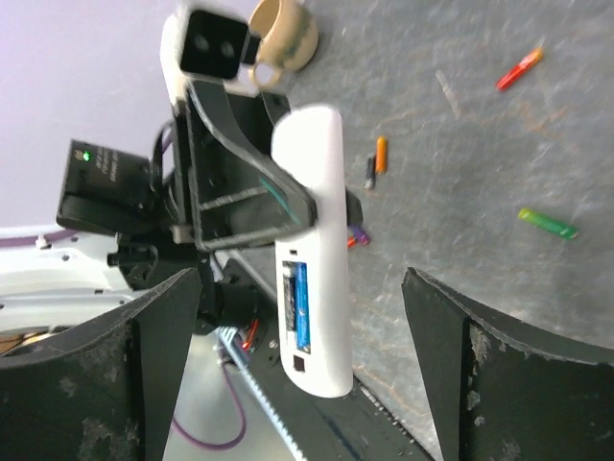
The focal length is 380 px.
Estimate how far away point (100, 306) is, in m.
0.40
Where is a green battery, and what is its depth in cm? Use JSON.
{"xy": [566, 230], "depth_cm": 28.2}
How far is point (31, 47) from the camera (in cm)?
52.3
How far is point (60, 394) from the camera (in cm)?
6.4
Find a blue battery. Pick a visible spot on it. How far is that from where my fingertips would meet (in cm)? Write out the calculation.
Where the fingertips would meet: pixel (299, 277), depth ≈ 14.9 cm
Blue battery: pixel (303, 341), depth ≈ 18.0 cm
Ahead = object depth − fingertip depth = 18.0 − 14.9 = 3.1 cm
Right of the fingertips ≈ 0.1 cm
Down from the fingertips ≈ 3.5 cm
Straight-line distance = √(ahead² + right² + down²) = √(3.1² + 0.1² + 3.5²) = 4.7 cm
